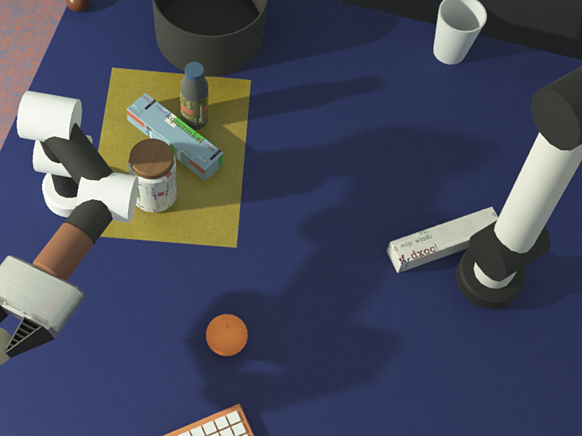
Measured from the camera, the box at (176, 136) is 168 cm away.
The camera's distance to the cup at (460, 19) comes out to 182 cm.
The jar at (153, 174) sits 154 cm from the camera.
The vector from pixel (124, 6) to pixel (145, 199) has a length of 44 cm.
Depth comparison of pixel (124, 6) and pixel (45, 336): the farther is pixel (124, 6).
The depth at pixel (135, 171) is 155 cm.
The camera sees pixel (86, 5) at a depth of 181 cm.
